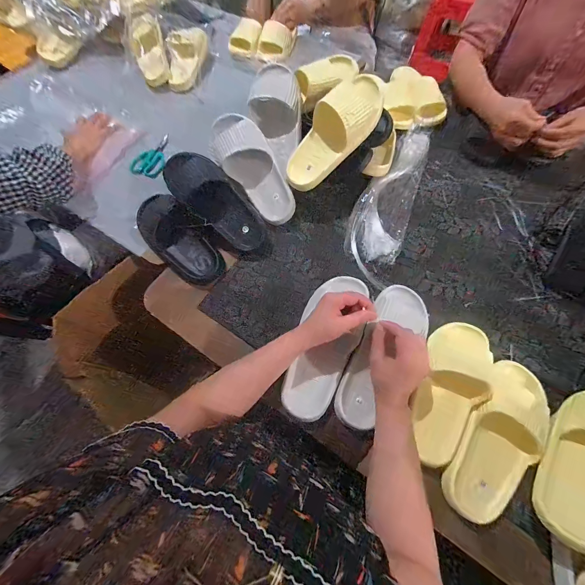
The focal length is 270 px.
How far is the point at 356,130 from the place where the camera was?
52.0cm

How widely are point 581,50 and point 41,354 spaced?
142.9 centimetres

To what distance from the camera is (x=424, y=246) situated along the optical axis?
1.940 ft

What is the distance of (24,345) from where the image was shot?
0.562 m

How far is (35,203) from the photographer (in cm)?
54.3

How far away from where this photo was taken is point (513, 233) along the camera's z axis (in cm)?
59.9

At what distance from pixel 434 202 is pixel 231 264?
0.497 meters

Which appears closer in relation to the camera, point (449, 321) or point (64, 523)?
point (64, 523)

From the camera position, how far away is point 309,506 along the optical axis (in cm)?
26.3

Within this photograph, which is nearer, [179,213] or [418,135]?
[179,213]

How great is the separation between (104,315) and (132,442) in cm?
48.7

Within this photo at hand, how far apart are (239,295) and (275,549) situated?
0.397 m

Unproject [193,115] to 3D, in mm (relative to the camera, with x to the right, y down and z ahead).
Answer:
(-314, -558, 847)

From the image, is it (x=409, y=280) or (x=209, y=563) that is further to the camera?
(x=409, y=280)

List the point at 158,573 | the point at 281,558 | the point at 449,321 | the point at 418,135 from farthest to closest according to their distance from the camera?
the point at 418,135, the point at 449,321, the point at 281,558, the point at 158,573

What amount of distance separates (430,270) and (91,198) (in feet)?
2.621

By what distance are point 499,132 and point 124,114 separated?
96.1 centimetres

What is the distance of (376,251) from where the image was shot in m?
0.578

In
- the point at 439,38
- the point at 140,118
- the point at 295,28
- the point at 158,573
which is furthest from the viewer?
the point at 439,38

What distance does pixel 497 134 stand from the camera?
0.623 meters

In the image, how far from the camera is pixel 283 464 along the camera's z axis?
11.57 inches

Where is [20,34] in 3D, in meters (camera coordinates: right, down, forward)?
(-0.886, -0.839, 0.873)

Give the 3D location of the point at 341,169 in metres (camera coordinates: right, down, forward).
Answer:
(0.105, -0.264, 0.576)
